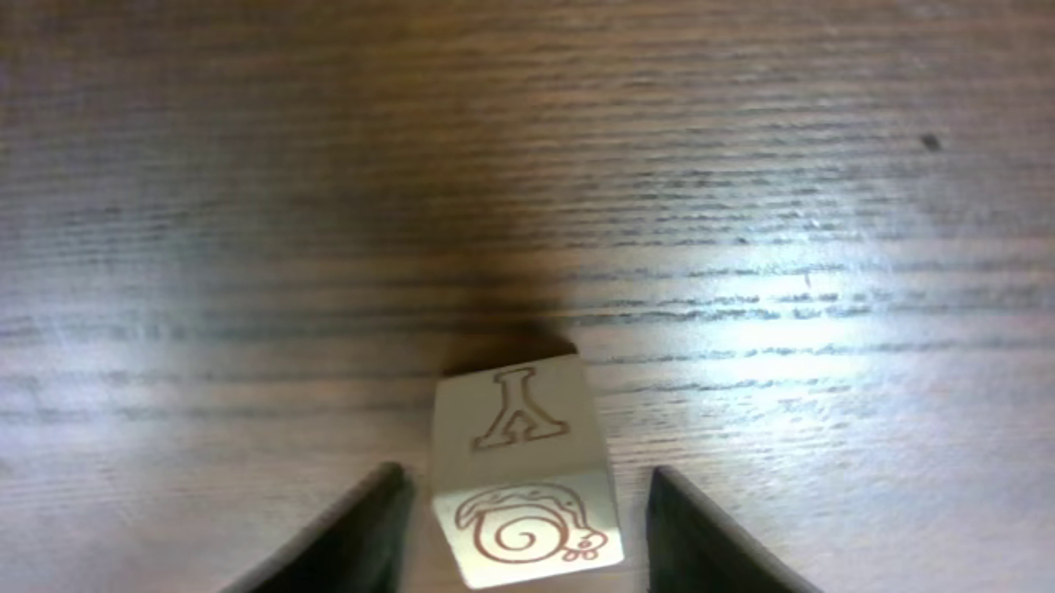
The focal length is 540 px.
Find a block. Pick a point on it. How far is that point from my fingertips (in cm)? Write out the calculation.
Where the fingertips would meet: at (521, 491), depth ≈ 9.5 cm
Block: at (521, 475), depth ≈ 8.7 cm
Forward = object depth - fingertip depth = 8.7 - 9.5 = -0.8 cm
Right of the fingertips ≈ 0.0 cm
Down from the fingertips ≈ -0.5 cm
Straight-line distance = √(forward² + right² + down²) = √((-0.8)² + 0.0² + (-0.5)²) = 0.9 cm
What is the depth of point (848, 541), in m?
0.154
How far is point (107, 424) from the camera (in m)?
0.115
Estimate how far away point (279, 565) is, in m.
0.059
